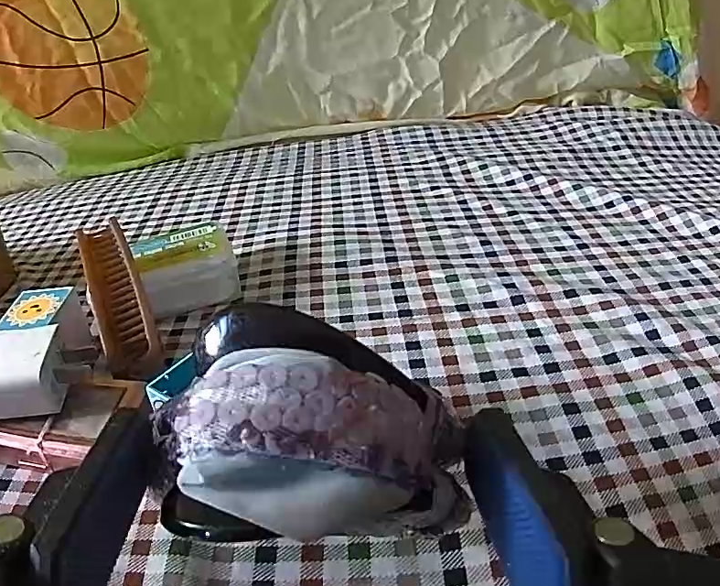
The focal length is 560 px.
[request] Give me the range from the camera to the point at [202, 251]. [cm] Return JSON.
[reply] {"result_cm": 27}
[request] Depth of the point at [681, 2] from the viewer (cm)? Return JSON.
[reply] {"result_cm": 44}
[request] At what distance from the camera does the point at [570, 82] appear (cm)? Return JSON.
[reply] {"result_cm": 49}
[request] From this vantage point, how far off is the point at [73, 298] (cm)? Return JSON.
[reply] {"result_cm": 24}
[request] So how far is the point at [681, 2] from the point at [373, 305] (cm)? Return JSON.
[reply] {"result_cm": 47}
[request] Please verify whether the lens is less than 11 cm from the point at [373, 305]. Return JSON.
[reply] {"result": false}
